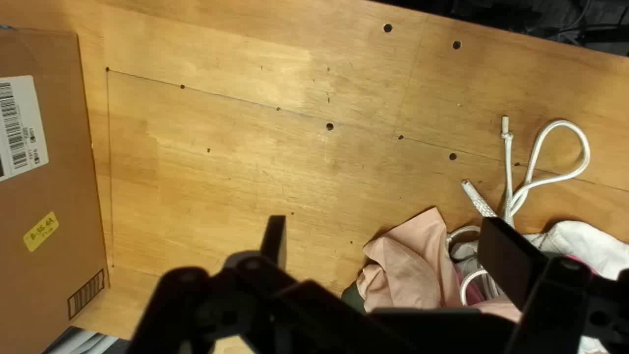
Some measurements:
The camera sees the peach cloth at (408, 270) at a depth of 43.7 cm.
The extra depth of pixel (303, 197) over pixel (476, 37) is 9.5 cm.
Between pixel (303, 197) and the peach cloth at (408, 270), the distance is 16.8 cm.
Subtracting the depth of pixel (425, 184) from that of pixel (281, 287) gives -37.4 cm.
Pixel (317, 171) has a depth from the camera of 48.7 cm.
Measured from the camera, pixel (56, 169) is 44.9 cm away.
